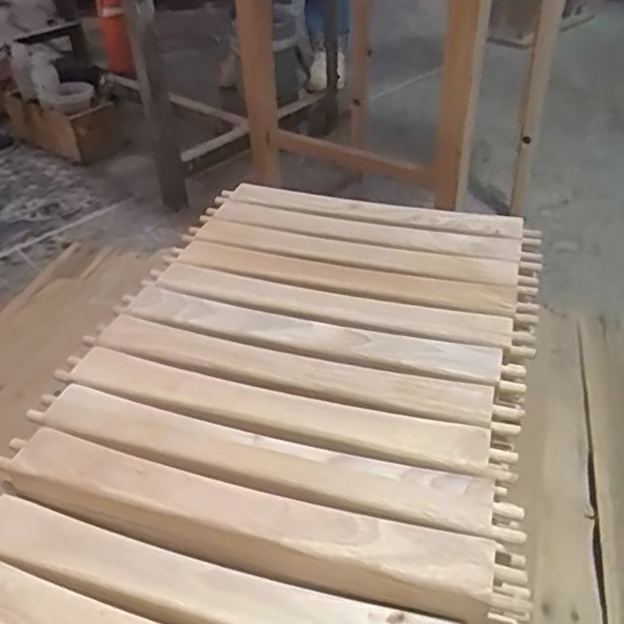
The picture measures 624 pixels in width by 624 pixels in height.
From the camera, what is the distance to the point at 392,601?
1.404ft

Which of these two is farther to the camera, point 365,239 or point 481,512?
point 365,239

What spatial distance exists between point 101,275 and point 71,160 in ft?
2.312

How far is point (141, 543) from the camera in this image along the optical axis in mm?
475

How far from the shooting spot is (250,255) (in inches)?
28.41

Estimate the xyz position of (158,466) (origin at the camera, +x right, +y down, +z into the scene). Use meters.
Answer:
(-0.119, 0.120, 0.493)

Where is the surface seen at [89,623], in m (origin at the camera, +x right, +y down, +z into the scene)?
(-0.149, 0.208, 0.425)

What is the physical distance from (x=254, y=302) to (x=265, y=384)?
11.8cm

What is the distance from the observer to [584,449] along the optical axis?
27.88 inches

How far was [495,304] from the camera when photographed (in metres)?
0.627

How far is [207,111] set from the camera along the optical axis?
151.2cm

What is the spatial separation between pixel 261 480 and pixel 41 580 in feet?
0.558

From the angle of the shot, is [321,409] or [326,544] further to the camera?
[321,409]

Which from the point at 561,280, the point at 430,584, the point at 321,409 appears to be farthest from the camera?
the point at 561,280

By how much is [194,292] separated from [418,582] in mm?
371

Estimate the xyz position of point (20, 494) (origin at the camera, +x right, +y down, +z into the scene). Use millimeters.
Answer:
(-235, 147, 511)

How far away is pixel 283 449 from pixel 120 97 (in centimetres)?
153.0

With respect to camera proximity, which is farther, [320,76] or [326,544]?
[320,76]

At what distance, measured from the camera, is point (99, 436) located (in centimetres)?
52.0

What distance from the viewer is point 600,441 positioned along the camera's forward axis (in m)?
0.719

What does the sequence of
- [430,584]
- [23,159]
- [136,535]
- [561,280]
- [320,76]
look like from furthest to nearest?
[320,76], [23,159], [561,280], [136,535], [430,584]

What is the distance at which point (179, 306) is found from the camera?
648 millimetres

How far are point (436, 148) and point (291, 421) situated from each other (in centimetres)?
68.1
